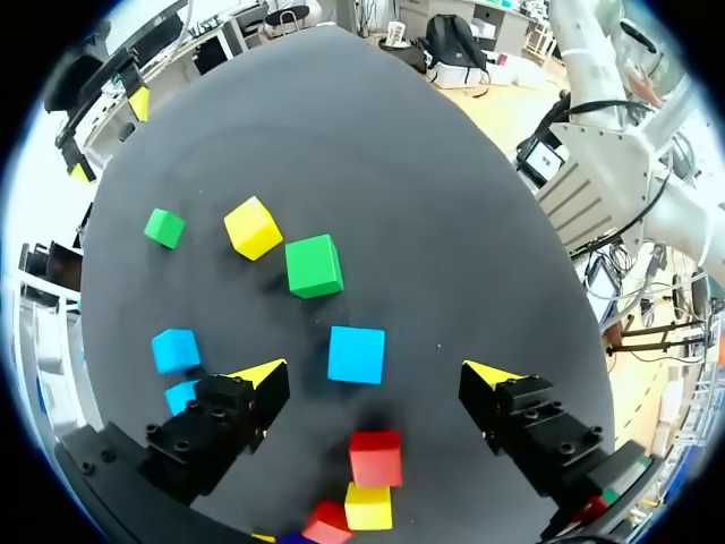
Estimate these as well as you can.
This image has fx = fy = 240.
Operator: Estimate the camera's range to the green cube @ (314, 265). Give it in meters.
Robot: around 0.138 m
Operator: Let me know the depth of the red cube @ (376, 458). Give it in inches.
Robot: around 4.3 in
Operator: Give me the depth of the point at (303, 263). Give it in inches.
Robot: around 5.4 in
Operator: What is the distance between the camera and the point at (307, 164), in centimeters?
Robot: around 19.2 cm
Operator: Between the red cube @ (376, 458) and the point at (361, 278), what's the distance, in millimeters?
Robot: around 120 mm
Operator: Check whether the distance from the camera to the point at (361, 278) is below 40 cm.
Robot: yes
